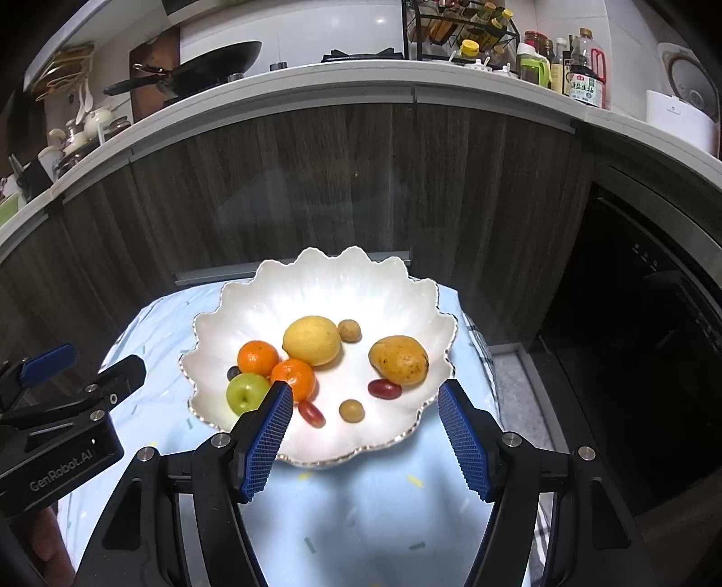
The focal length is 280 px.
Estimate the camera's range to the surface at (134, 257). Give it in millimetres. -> Depth: 530 millimetres.
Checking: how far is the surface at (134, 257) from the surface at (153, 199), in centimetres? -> My estimate is 19.1 centimetres.
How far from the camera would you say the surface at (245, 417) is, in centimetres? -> Depth: 8.5 centimetres.
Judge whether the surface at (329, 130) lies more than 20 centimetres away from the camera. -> yes
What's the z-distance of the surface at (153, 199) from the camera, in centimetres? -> Around 44.2 centimetres.
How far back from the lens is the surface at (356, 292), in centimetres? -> About 36.3 centimetres from the camera.
